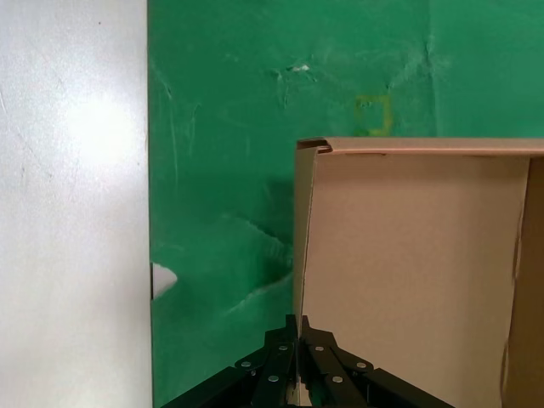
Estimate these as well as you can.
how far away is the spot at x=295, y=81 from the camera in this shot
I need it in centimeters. I'd say 27.5cm.
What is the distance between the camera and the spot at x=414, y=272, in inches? It's 9.0in away.
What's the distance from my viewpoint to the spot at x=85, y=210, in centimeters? I'd say 21.7cm.
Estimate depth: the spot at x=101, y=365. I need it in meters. Roughly 0.219m from the viewpoint.
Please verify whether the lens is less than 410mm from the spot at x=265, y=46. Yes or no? Yes.
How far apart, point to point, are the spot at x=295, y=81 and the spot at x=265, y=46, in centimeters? They're about 3.6cm apart.
